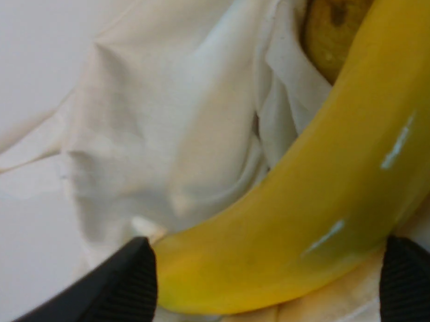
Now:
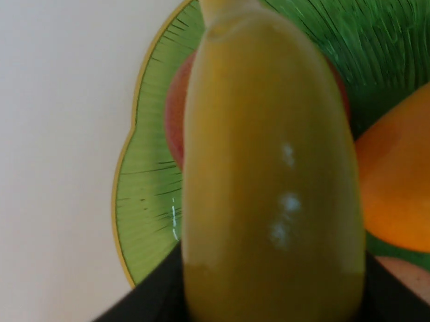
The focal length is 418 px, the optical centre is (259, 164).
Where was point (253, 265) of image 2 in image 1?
moved
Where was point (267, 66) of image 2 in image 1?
moved
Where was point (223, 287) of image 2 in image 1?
moved
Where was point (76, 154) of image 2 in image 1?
out of view
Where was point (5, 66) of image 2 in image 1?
out of view
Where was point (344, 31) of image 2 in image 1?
out of view
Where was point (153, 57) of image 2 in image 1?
out of view
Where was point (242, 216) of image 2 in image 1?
moved
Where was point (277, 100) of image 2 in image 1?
moved
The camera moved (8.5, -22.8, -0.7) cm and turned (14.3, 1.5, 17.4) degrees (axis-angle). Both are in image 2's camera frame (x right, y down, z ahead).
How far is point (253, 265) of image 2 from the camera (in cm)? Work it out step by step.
Same point in image 1: it moved, so can't triangulate
Depth ≈ 7.5 cm
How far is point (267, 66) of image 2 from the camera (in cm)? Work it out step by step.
Same point in image 1: it moved, so can't triangulate
Depth ≈ 7.7 cm
